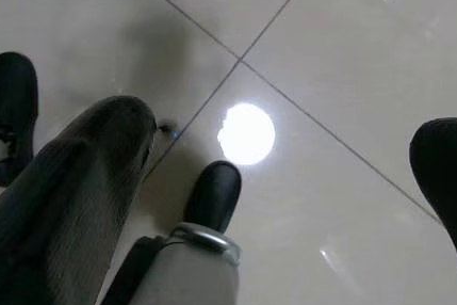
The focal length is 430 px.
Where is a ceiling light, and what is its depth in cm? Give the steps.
Position in the image: (247, 133)
Endpoints: (234, 163), (259, 108)
Size in pixels = sqrt((259 - 234)**2 + (163 - 108)**2) = 60 px
Real size ~ 9.4 cm
Depth = focal length * real size / size in pixels = 430 * 9.4 / 60 = 67.4 cm
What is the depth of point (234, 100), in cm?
66.4
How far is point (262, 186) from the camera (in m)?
0.676
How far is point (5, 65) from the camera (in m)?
0.635
